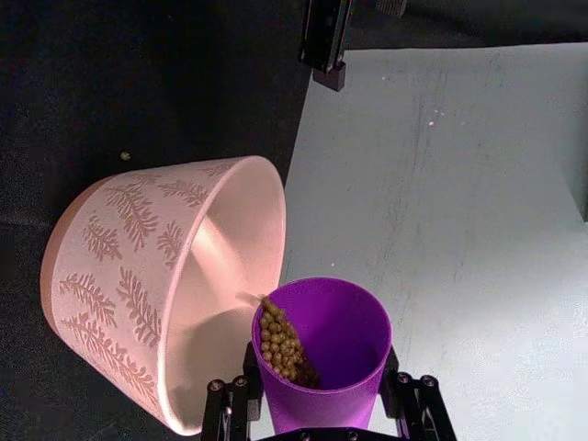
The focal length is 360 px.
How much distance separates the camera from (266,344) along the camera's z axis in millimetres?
153

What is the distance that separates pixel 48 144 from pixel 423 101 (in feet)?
2.405

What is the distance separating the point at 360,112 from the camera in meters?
0.772

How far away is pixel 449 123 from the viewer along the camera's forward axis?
0.727 metres

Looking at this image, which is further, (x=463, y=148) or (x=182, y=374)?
(x=463, y=148)

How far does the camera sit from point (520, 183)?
68.2cm

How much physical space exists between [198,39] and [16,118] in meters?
0.135

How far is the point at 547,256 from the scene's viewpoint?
655 millimetres

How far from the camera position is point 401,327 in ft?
2.284

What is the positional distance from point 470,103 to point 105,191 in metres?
0.749

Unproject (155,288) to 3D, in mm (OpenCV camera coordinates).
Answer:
(-47, 23, 123)

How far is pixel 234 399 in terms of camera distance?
0.424ft

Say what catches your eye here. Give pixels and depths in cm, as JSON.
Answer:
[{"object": "bowl", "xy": [139, 275], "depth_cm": 12.8}]

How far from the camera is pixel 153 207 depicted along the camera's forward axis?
0.140 metres

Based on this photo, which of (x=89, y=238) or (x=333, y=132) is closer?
(x=89, y=238)

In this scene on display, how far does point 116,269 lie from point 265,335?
0.211 ft

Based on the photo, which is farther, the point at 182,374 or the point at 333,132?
the point at 333,132

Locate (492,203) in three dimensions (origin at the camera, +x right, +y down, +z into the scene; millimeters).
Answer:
(382, -34, 689)
